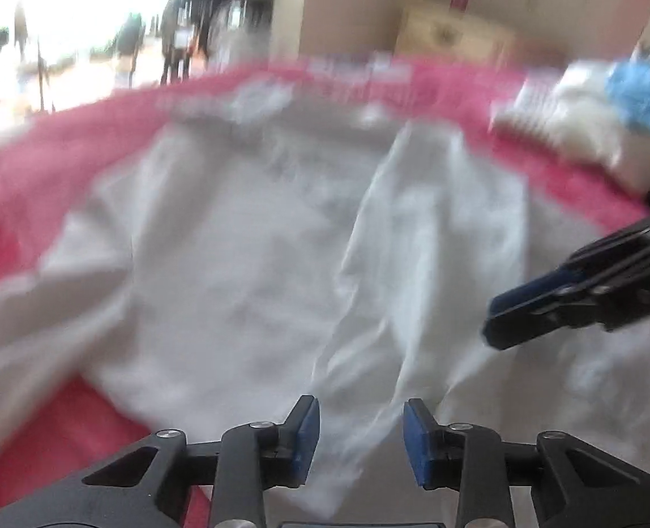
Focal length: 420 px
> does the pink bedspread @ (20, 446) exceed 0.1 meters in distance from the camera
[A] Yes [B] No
A
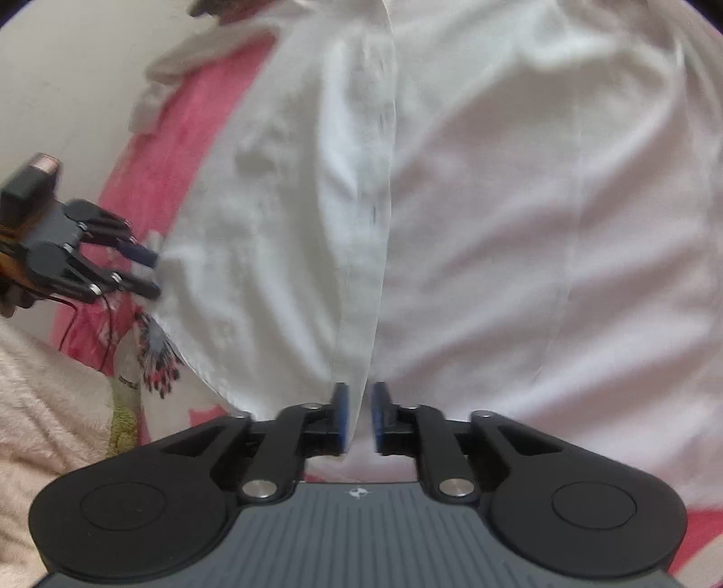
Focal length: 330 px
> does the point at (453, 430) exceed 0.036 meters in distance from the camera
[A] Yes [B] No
A
